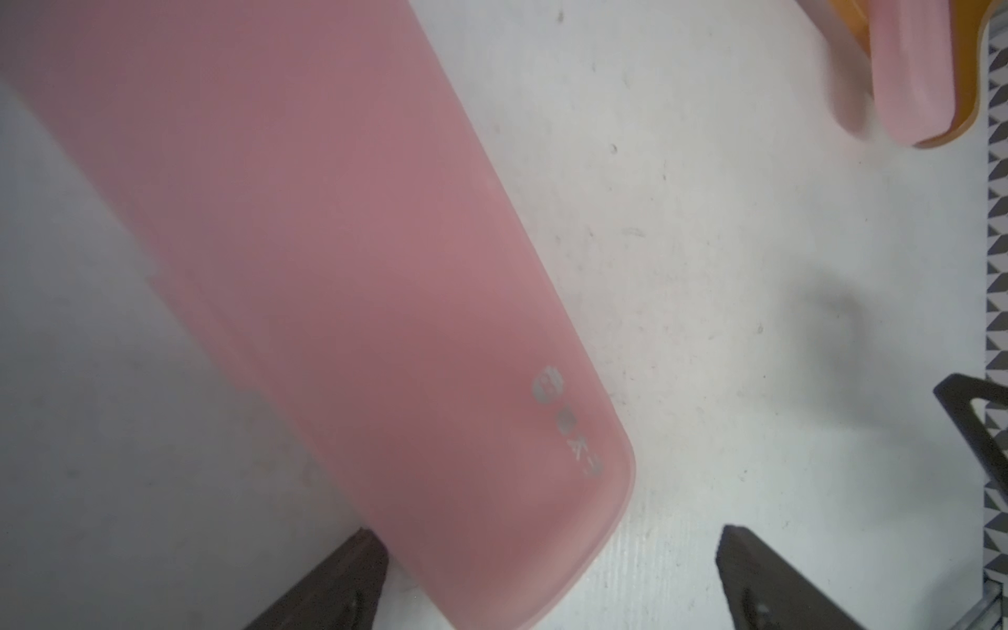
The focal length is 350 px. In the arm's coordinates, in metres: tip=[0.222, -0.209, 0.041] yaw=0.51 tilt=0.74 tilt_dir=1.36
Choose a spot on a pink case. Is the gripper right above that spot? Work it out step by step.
Pink case: at (268, 129)
Spot straight below the gripper: (500, 508)
Gap right in the picture ≈ -0.064 m
Gap up in the picture ≈ 0.097 m
Picture right, in the arm's axes = (cos(yaw), sin(yaw)) = (cos(0.51), sin(0.51)) = (0.873, 0.488)
Picture up, in the arm's axes = (-sin(yaw), cos(yaw)) = (-0.488, 0.873)
Move = gap right × picture right + gap up × picture up = -0.064 × (0.873, 0.488) + 0.097 × (-0.488, 0.873) = (-0.103, 0.053) m
Target = tip + move = (0.222, -0.209) + (-0.103, 0.053) = (0.119, -0.156) m
Length of the move = √((-0.103)² + 0.053²) = 0.116 m
Lined up (within 0.02 m)? 0.116 ≥ 0.02, so no
